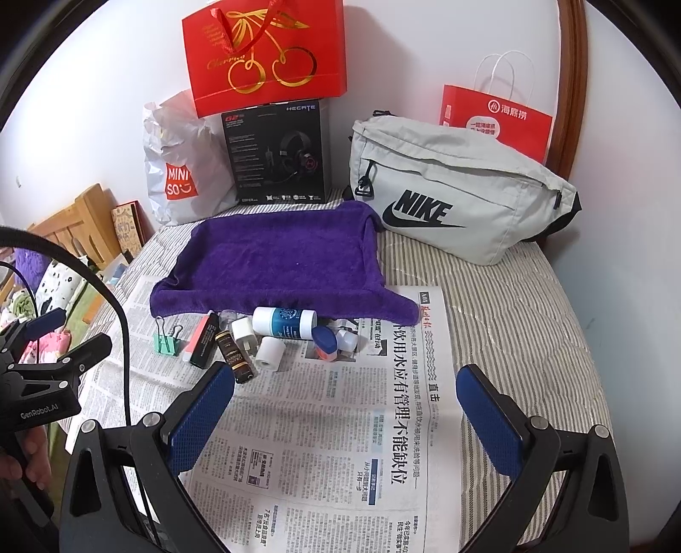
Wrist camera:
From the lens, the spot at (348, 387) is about 27.1 centimetres away.
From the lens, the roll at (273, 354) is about 27.9 centimetres away.
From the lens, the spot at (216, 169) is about 47.9 centimetres away.
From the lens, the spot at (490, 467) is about 19.4 centimetres away.
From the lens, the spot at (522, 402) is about 23.9 centimetres away.
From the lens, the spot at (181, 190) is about 45.0 centimetres away.
